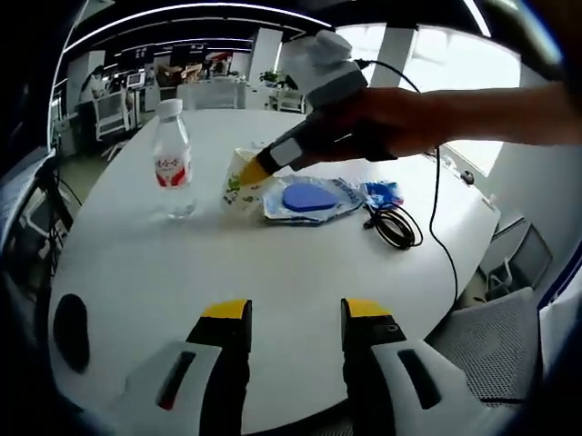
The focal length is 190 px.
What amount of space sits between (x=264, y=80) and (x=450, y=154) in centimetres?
337.8

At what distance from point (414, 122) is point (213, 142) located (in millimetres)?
522

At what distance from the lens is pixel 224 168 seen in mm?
393

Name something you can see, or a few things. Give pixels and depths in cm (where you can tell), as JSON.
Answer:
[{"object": "small blue wrapper", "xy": [382, 193], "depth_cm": 43.8}, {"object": "paper cup", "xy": [238, 184], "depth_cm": 23.2}, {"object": "clear wrapper", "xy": [310, 198]}, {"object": "clear water bottle", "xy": [171, 159]}, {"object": "coiled black cable", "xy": [396, 227]}, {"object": "grey chair", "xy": [496, 341]}]

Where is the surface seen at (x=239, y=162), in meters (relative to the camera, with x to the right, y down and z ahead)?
(-0.071, -0.067, 0.223)

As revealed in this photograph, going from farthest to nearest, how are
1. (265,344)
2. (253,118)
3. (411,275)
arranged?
(253,118) → (411,275) → (265,344)

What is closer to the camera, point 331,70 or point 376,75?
point 331,70

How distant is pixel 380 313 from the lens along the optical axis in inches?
3.29

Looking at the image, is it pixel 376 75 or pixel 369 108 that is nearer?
pixel 369 108

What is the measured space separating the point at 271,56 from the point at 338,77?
6.221 meters

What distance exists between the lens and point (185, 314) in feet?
0.523

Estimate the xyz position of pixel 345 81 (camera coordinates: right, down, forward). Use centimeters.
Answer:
(4.3, -12.1, 13.6)

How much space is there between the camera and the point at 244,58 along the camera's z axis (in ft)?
13.510

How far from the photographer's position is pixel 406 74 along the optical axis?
76.34 inches

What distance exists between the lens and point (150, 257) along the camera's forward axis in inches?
7.66

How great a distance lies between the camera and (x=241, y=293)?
198mm

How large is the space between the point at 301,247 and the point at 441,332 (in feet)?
0.877

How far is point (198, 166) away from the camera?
381 millimetres
